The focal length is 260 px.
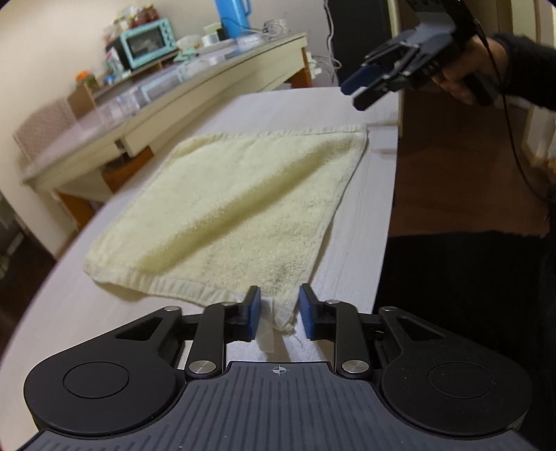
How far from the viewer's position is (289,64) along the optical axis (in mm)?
813

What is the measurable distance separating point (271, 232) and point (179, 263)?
0.282ft

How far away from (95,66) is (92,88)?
0.22 m

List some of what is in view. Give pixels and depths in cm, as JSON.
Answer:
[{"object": "pale yellow towel", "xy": [236, 205], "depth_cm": 23.8}, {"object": "blue thermos", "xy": [233, 13], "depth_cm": 82.5}, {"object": "white table", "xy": [362, 214], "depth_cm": 20.6}, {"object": "teal toaster oven", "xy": [146, 47], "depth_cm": 131.7}]

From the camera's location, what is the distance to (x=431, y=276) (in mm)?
305

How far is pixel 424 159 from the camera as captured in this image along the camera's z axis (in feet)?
4.22

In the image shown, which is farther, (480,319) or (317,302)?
(480,319)

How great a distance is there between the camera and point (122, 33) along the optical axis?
3.635ft

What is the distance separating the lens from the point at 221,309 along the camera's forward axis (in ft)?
0.32

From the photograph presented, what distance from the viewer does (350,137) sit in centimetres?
29.2

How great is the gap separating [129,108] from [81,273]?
1.051 ft

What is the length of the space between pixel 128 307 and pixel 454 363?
23.2cm

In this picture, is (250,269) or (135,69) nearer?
(250,269)

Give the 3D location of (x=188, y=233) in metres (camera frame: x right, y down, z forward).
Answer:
(-0.081, 0.005, 0.227)

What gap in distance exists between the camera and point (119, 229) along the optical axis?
28.4 centimetres

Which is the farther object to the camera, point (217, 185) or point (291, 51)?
point (291, 51)

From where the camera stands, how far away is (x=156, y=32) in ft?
4.31

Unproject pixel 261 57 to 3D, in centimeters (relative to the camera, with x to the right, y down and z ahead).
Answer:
(-4.8, -49.2, 63.3)
